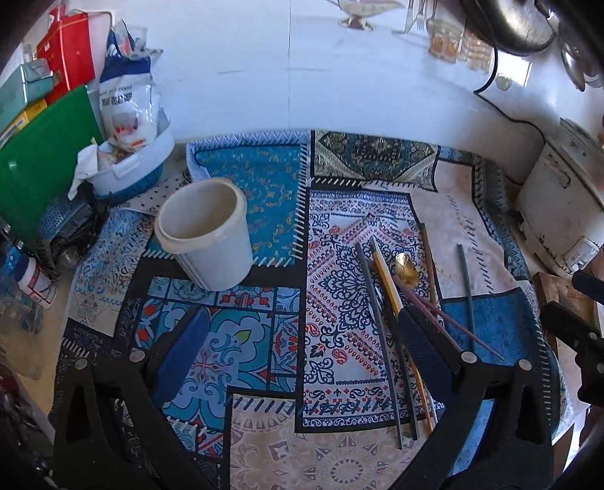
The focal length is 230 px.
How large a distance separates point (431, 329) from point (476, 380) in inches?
1.34

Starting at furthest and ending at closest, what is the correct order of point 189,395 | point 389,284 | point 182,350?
point 389,284, point 189,395, point 182,350

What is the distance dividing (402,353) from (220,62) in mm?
480

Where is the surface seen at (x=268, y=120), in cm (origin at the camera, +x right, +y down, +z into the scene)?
(-5.9, -21.5, 36.7)

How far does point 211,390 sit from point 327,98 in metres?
0.427

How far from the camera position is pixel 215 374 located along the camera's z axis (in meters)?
0.190

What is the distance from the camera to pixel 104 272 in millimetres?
247

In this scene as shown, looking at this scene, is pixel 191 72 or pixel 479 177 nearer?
pixel 191 72

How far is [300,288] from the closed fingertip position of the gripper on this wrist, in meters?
0.125

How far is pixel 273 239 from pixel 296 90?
24.7 cm

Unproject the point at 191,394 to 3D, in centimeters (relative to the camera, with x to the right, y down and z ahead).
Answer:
(-10.9, 14.9, 17.4)

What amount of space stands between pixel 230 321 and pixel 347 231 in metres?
0.183

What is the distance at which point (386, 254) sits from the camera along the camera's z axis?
0.286 m

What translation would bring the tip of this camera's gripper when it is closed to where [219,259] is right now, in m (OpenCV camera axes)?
(-0.076, -0.019, 0.073)

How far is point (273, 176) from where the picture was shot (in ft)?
1.239

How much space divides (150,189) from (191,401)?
33.3 centimetres

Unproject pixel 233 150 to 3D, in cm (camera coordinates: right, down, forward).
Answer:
(-12.8, -17.3, 39.6)

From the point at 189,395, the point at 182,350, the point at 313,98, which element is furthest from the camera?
the point at 313,98

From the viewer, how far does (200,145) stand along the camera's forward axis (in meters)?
0.369

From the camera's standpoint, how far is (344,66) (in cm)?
27.9

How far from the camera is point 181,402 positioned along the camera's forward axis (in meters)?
0.166

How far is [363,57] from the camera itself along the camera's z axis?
0.262 metres

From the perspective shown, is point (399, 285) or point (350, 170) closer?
point (399, 285)

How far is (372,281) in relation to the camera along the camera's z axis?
26.0 cm

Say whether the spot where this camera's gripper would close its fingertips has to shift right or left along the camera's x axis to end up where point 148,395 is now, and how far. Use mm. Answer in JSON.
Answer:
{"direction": "left", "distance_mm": 46}

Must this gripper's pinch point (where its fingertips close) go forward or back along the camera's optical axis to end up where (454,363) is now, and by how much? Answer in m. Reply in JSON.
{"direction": "back", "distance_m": 0.069}

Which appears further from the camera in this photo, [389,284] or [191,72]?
[191,72]
